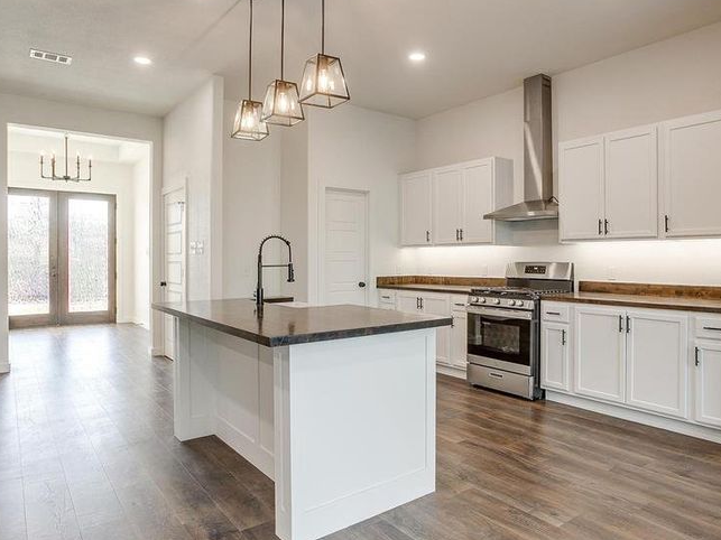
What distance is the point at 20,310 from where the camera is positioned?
9453 mm

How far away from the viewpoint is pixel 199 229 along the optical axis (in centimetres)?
555

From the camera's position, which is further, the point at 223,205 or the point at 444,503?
the point at 223,205

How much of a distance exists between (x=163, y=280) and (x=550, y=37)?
5.33 meters

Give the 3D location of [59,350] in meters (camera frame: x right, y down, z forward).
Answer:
(-4.00, 1.08, 7.17)

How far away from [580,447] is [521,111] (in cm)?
348

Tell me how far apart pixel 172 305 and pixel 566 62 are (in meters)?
3.96

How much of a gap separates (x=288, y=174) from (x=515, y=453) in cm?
424

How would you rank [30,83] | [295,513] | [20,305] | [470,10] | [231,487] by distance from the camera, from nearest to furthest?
[295,513], [231,487], [470,10], [30,83], [20,305]

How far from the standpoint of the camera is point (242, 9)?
3780mm

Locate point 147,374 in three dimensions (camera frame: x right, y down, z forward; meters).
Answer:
(-2.23, 1.11, 5.57)

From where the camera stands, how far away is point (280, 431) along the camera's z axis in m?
2.25

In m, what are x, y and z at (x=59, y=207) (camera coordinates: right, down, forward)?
(-5.34, -1.12, 9.57)

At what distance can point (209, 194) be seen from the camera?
5.27 m

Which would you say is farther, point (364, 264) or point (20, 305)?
point (20, 305)

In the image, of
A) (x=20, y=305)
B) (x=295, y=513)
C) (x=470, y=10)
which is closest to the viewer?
(x=295, y=513)

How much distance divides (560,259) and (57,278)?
8761 millimetres

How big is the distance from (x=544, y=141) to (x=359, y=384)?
3540 millimetres

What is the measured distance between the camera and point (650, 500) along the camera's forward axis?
2.48 metres

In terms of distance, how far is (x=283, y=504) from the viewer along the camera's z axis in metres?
2.26

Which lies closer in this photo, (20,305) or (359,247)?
(359,247)

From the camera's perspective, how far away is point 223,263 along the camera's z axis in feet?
19.9

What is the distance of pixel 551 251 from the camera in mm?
4988
